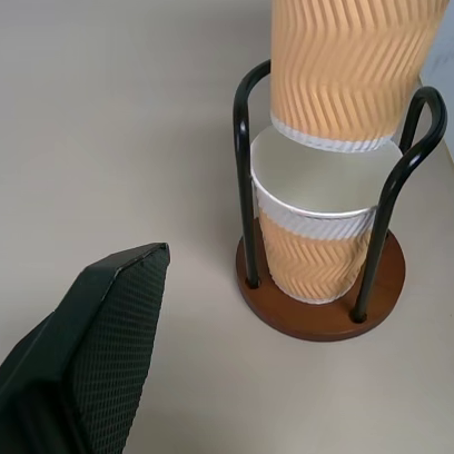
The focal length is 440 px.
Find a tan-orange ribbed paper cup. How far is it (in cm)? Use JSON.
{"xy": [355, 17], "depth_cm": 13.7}
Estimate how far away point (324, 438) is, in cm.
22.0
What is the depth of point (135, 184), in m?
0.33
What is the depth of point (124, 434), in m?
0.08
